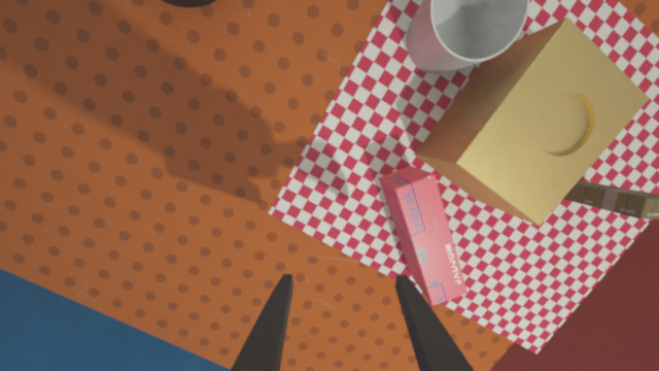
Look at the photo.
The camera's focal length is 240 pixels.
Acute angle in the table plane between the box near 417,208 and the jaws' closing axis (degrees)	69
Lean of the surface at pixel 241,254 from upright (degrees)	90
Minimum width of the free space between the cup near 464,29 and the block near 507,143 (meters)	0.011
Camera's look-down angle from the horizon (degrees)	77
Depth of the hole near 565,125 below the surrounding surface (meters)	0.003
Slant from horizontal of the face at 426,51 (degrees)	85
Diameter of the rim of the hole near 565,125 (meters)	0.038
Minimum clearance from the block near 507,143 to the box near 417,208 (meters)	0.010
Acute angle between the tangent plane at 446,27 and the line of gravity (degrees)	90
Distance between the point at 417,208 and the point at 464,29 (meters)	0.146
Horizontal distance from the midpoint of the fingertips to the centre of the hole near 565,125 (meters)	0.166
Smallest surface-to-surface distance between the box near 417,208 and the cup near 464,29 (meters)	0.072
